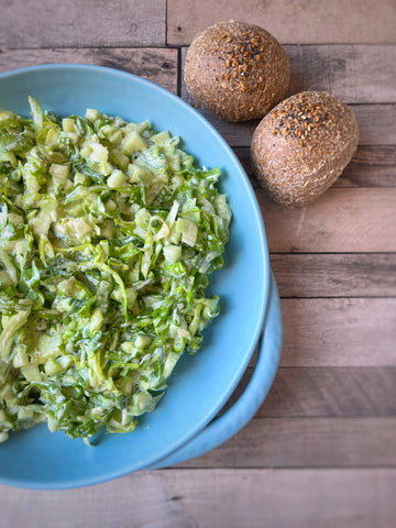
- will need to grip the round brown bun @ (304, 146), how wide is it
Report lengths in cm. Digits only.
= 9.0
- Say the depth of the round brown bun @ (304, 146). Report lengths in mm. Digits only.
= 451
